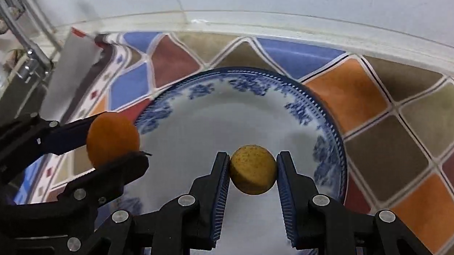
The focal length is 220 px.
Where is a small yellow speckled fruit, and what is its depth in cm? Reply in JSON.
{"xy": [253, 169], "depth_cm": 10.6}
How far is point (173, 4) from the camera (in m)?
0.251
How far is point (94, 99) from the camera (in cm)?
28.2
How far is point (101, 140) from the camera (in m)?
0.112
